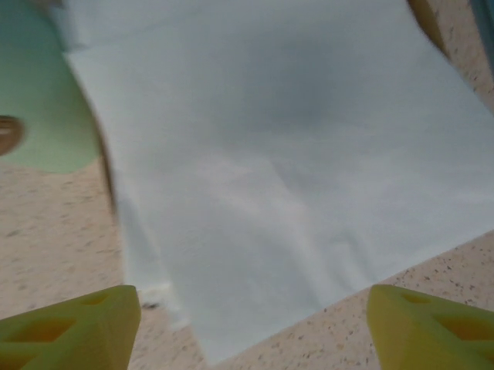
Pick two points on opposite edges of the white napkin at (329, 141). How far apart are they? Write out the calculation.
Real span ≈ 21.1 cm
Edges: (120, 215), (472, 91)
Span in pixels = √((472 − 120)² + (215 − 91)²) = 373 px
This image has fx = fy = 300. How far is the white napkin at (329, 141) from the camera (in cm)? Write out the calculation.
Distance = focal length × real span ÷ span in pixels = 300 × 21.1 ÷ 373 = 17.0 cm
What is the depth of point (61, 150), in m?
0.21
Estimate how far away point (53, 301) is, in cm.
23.6
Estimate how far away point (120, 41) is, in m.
0.19
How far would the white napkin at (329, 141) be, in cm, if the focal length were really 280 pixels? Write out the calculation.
Distance = focal length × real span ÷ span in pixels = 280 × 21.1 ÷ 373 = 15.8 cm
